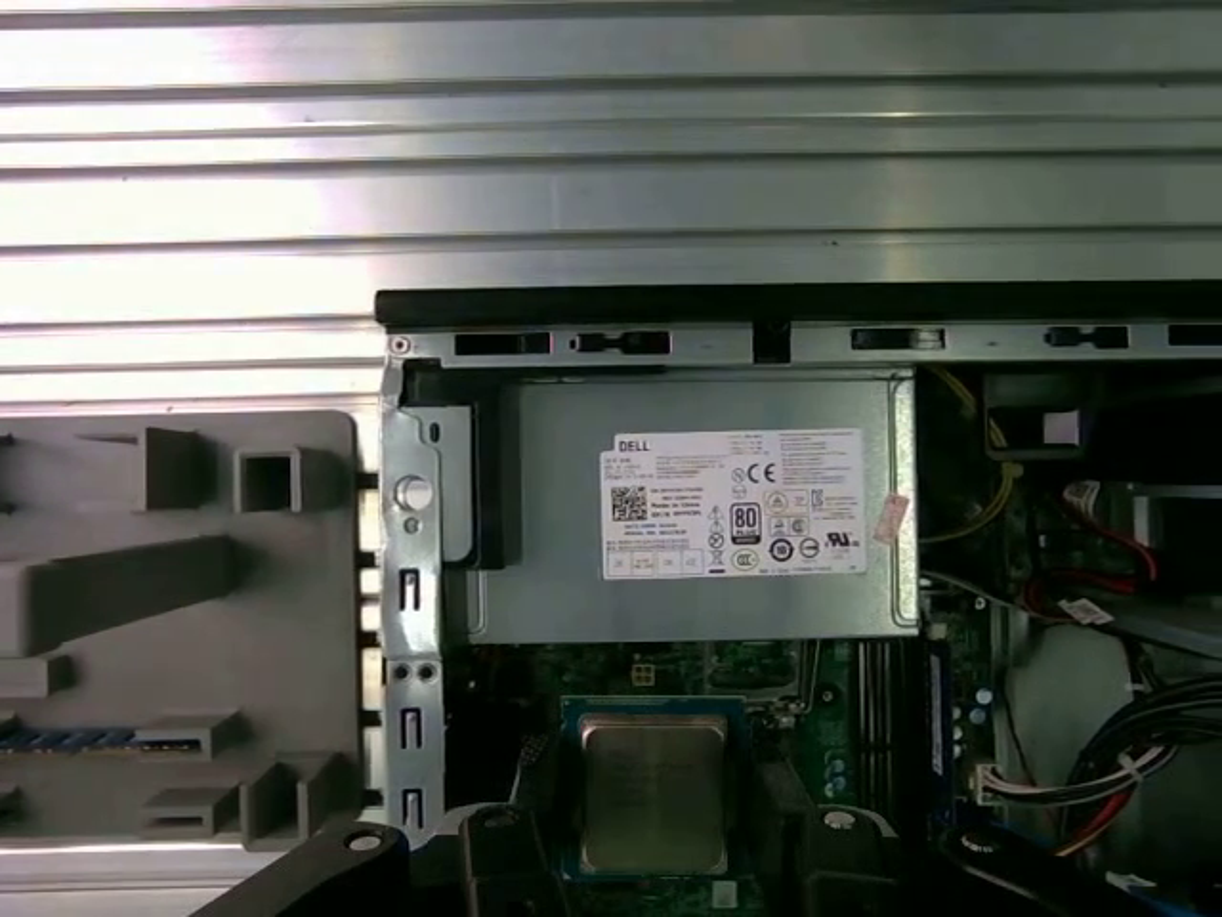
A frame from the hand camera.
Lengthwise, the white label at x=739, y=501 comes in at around 76 millimeters.
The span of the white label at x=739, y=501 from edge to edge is 42 millimeters.
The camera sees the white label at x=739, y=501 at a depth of 223 millimeters.
